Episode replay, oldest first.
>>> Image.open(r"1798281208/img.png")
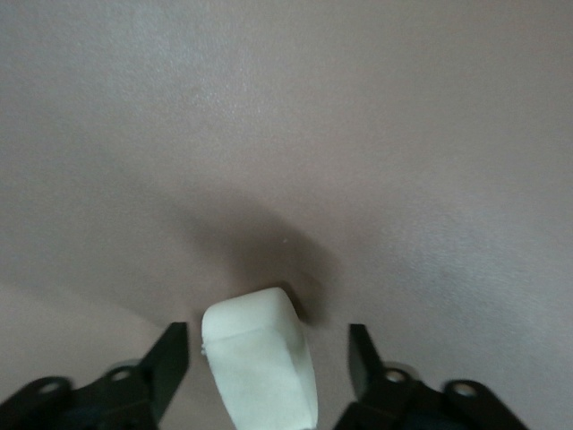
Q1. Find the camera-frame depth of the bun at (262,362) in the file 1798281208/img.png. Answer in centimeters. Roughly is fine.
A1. The depth is 14 centimetres.

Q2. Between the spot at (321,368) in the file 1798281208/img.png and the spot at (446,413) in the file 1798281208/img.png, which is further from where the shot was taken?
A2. The spot at (321,368) in the file 1798281208/img.png lies farther out.

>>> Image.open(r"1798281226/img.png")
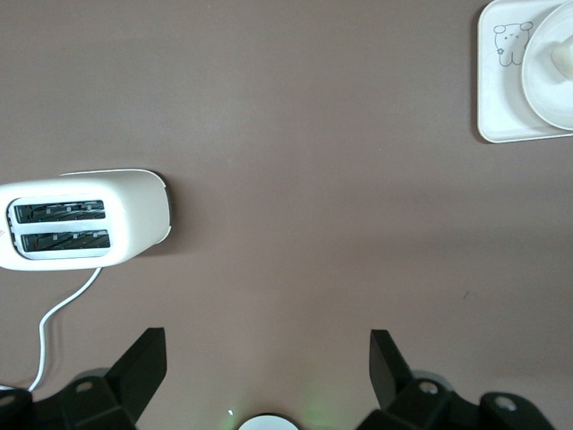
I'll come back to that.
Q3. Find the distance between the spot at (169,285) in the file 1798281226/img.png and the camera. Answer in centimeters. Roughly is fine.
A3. Around 66 centimetres.

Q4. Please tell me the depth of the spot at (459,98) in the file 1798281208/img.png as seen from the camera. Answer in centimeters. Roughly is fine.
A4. Roughly 15 centimetres from the viewpoint.

